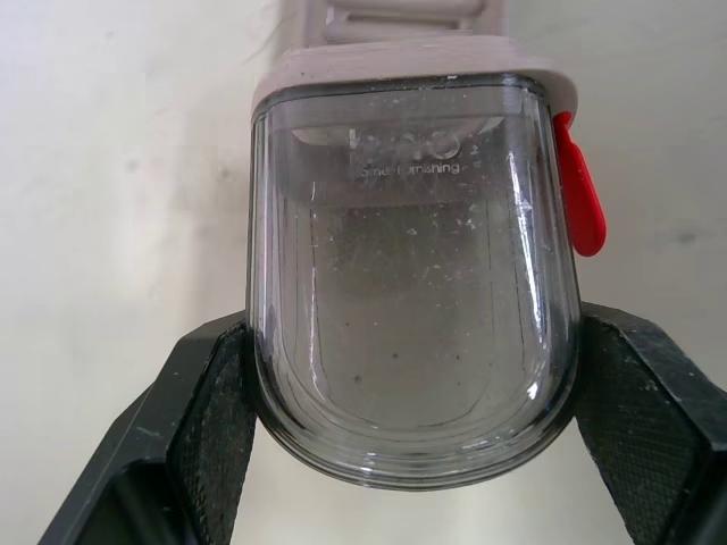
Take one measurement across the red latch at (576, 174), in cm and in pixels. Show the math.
Physical span: about 3.2 cm
Opposite edges: (564, 113), (593, 254)
Span in the image = sqrt((593 - 564)^2 + (254 - 113)^2) = 144 px
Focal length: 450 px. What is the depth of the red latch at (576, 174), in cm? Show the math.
Distance = focal length * physical span / span in the image = 450 * 3.2 / 144 = 10.0 cm
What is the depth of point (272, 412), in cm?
8.5
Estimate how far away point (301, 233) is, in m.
0.088
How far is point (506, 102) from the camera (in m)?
0.088
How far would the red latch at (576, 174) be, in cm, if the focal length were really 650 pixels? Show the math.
Distance = focal length * physical span / span in the image = 650 * 3.2 / 144 = 14.4 cm
